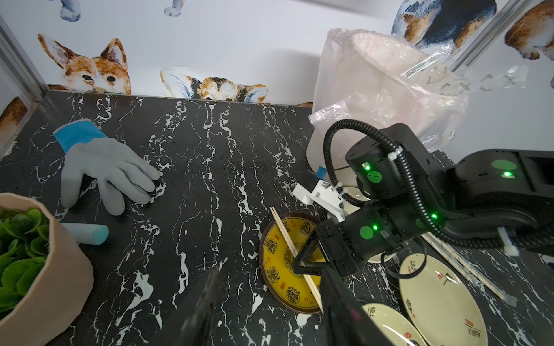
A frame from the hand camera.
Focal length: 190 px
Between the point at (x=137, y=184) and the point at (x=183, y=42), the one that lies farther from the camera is the point at (x=183, y=42).
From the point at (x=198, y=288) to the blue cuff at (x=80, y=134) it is four hundred forty-five millimetres.
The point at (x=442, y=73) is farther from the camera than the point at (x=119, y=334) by ninety-eight millimetres.
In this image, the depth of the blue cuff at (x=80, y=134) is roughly three hundred fifty-nine millimetres.
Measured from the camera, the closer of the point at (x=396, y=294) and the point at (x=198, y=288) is the point at (x=198, y=288).
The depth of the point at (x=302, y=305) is two hundred eighty-eight millimetres.
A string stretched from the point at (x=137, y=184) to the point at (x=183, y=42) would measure three hundred twenty-three millimetres.
